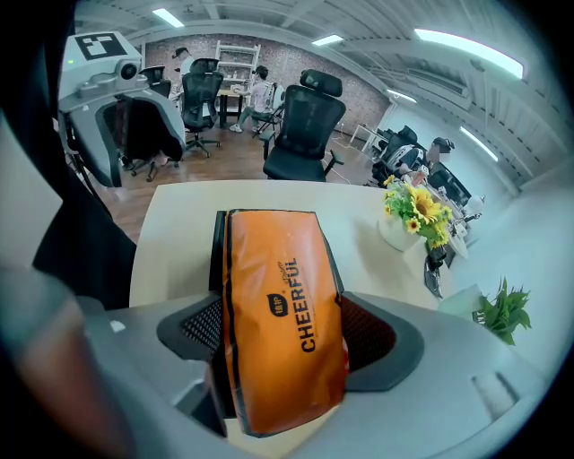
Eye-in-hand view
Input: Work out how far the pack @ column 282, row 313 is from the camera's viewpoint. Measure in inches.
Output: 2.5 in
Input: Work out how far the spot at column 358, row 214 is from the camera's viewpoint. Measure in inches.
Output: 14.8 in
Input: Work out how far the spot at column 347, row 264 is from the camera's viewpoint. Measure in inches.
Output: 10.3 in
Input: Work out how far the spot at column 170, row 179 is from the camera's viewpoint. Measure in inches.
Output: 50.3 in
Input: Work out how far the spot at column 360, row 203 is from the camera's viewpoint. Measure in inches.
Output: 16.4 in
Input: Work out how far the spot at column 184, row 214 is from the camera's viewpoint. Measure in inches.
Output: 9.3 in
